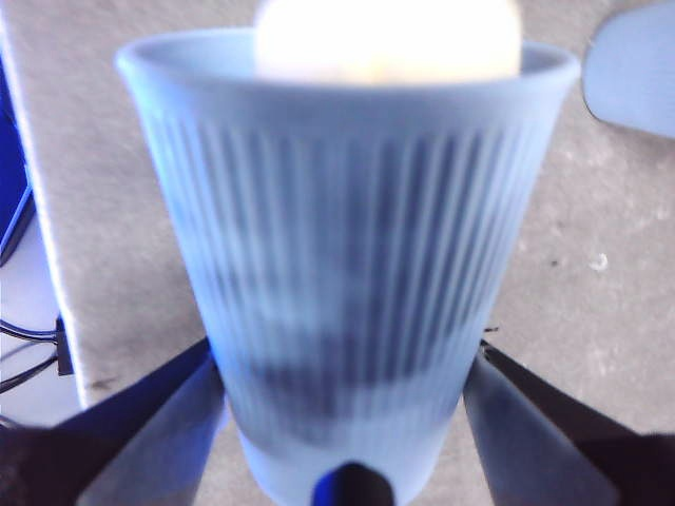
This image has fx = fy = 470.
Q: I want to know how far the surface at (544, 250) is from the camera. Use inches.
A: 11.0 inches.
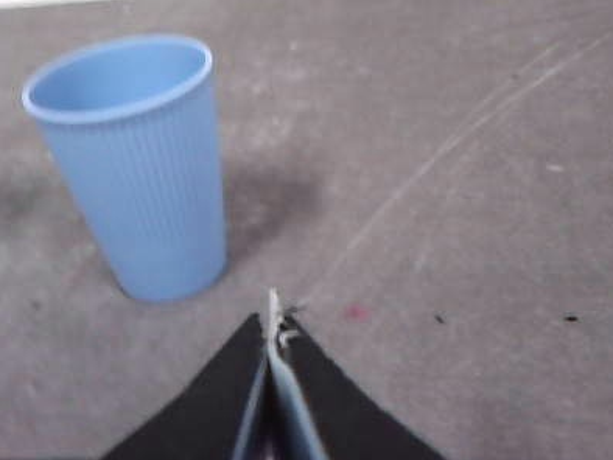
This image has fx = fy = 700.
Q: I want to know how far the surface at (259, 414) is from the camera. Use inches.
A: 4.3 inches.
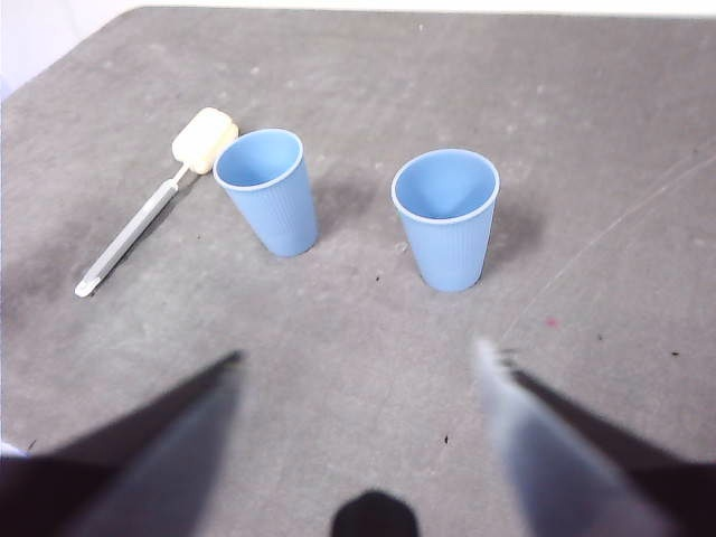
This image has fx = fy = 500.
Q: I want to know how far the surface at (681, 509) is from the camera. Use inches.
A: 2.5 inches.
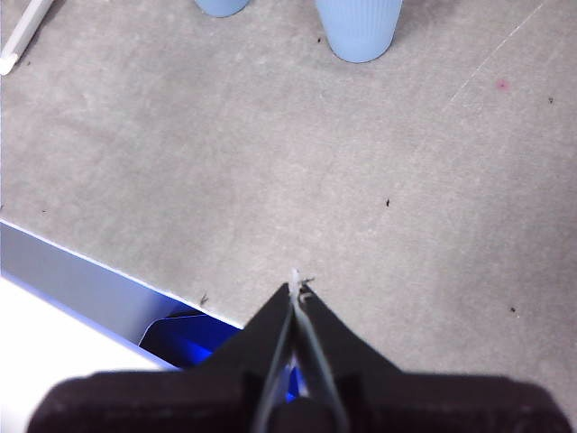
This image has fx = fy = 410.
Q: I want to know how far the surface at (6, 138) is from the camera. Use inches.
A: 15.7 inches.
